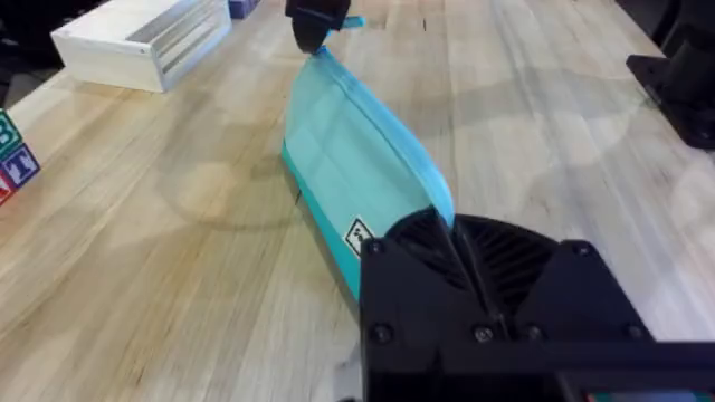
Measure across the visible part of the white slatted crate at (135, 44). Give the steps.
True size ≈ 18.9 cm
Opposite edges: (56, 45), (215, 45)
Size in the image = 215 − 56 = 159 px
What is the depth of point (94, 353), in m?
0.24
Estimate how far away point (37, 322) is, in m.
0.25
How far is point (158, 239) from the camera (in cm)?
30.6
